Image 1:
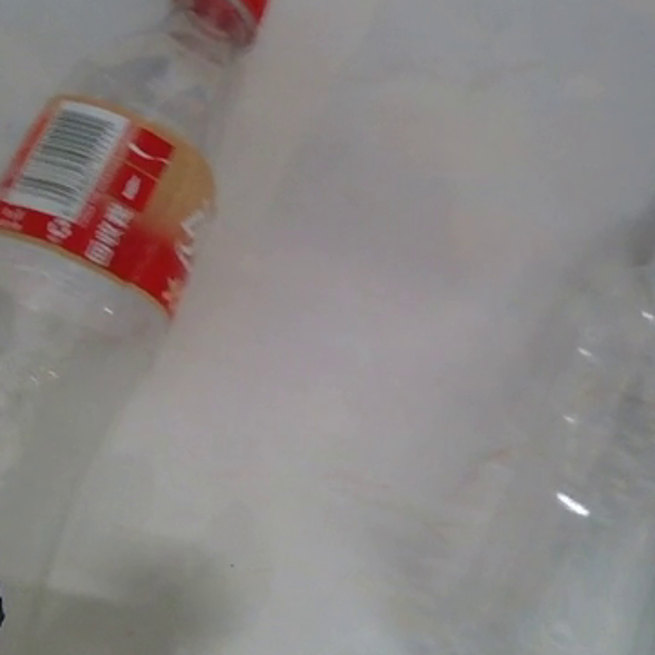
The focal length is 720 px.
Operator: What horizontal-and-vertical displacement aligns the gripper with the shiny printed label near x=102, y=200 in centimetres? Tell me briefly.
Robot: 6.1 centimetres to the left and 1.9 centimetres up, roughly.
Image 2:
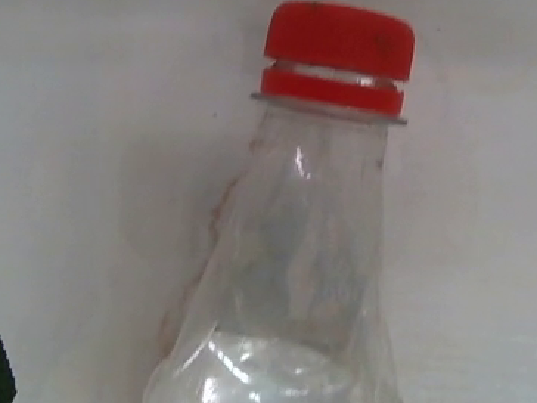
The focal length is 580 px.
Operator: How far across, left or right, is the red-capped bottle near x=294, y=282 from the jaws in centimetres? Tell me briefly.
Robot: Approximately 0.2 centimetres to the right.
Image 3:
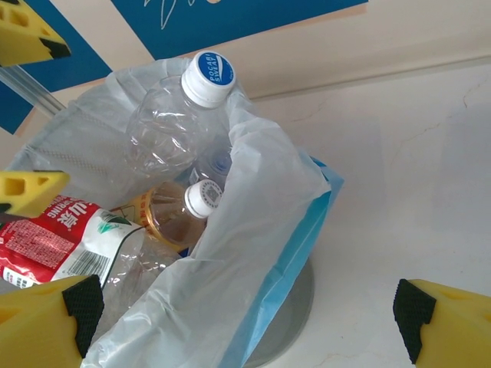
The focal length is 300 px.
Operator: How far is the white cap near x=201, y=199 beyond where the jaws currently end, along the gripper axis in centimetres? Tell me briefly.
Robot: Roughly 14.5 centimetres.
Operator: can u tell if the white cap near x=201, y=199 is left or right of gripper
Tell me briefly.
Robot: Going by the photo, left.
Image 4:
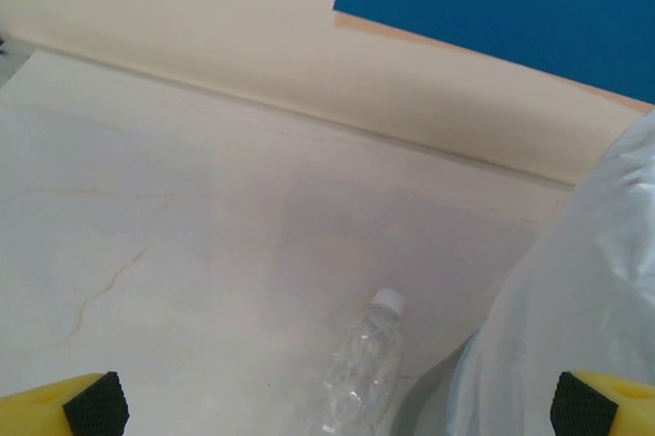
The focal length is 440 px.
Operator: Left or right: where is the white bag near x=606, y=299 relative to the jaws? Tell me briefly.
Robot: Right.
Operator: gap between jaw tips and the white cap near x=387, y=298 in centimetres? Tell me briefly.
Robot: Close to 29.4 centimetres.
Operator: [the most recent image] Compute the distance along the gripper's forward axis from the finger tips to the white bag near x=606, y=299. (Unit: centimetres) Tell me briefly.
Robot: Something like 4.3 centimetres.
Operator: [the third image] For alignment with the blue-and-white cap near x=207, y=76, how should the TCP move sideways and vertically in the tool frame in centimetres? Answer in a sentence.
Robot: Move the gripper 2.5 centimetres to the left and 4.8 centimetres up.
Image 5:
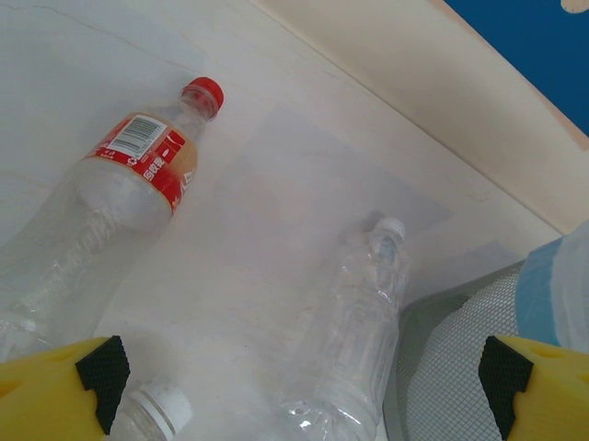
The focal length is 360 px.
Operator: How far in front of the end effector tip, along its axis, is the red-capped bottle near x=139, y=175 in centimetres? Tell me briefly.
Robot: Around 12.0 centimetres forward.
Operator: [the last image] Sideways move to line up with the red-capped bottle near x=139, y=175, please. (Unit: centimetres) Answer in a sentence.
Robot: That's 8.8 centimetres to the left.
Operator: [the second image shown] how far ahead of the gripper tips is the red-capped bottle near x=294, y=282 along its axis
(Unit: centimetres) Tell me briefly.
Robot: Roughly 5.3 centimetres ahead of the tips.
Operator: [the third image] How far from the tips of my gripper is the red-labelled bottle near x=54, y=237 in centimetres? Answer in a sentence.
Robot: I estimate 19.9 centimetres.
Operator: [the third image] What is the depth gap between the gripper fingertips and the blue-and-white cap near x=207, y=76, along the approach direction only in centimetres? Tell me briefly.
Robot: The blue-and-white cap near x=207, y=76: 12.6 centimetres.
